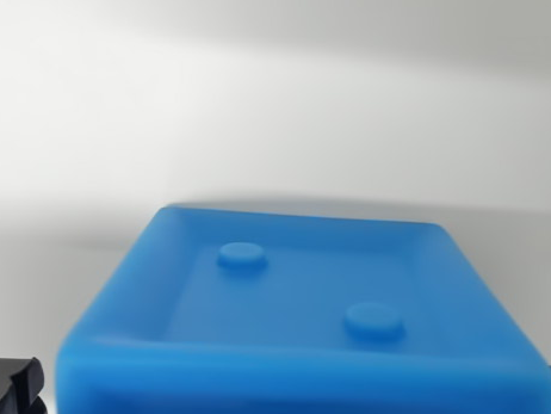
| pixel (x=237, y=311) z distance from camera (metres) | 0.076 |
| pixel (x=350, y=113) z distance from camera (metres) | 0.105 |
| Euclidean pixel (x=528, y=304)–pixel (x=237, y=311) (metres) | 0.066 |
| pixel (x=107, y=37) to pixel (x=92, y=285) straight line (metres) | 0.046 |
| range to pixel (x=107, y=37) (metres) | 0.103 |
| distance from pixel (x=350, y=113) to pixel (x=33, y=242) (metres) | 0.063 |
